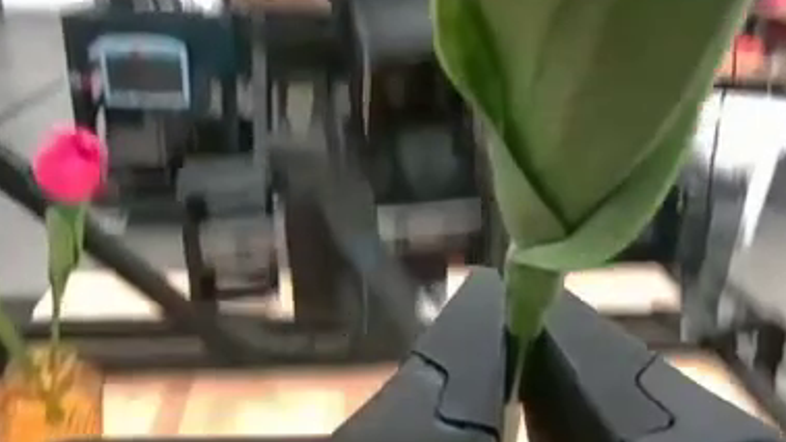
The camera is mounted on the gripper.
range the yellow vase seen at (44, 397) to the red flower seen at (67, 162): 23.6 cm
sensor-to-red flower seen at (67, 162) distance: 33.9 cm
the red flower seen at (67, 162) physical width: 3.5 cm
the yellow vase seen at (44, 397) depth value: 47.7 cm
